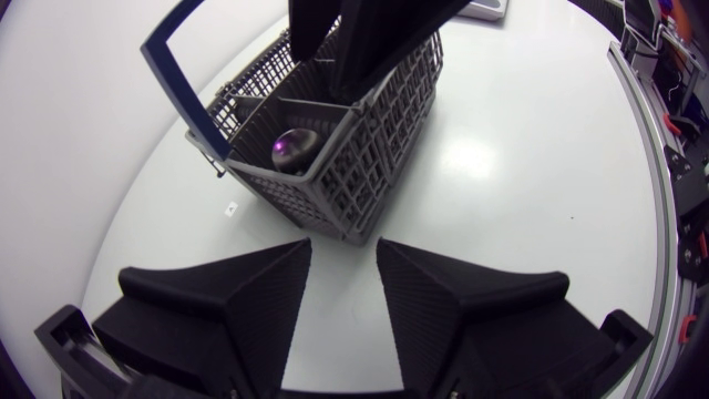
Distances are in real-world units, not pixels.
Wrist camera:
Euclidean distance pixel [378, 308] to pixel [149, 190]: 46.2 cm
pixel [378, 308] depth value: 18.1 cm
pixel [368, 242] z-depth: 21.4 cm
